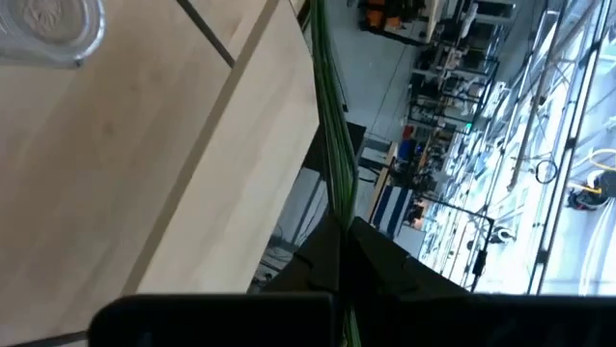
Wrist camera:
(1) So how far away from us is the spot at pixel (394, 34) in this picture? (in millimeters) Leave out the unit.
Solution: 3149
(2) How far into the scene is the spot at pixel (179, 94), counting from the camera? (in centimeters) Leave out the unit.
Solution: 39.0
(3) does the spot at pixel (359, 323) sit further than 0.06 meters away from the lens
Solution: yes
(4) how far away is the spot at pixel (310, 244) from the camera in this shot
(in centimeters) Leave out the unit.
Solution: 8.1
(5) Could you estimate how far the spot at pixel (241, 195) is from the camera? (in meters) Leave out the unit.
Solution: 0.319
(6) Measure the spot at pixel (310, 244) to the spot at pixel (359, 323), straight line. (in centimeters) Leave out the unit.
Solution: 2.6
